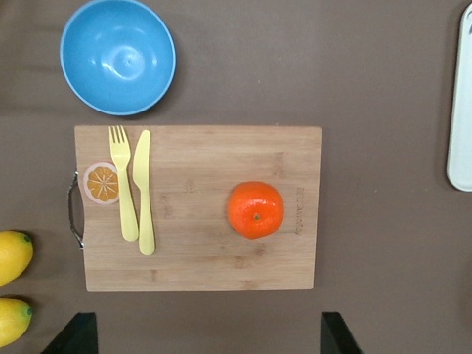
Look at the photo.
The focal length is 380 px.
Operator: How far do the fingertips need to slide left or right to match up with the cutting board at (198, 162)?
a: 38 millimeters to the right b: 38 millimeters to the left
Robot: b
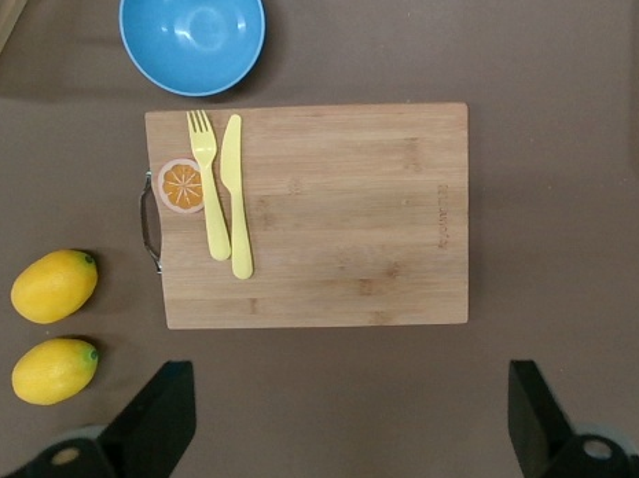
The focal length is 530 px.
Operator: How far do the fingertips need to slide left or right to match up with the orange at (179, 181)?
a: 206 millimeters to the right b: 206 millimeters to the left
Robot: b
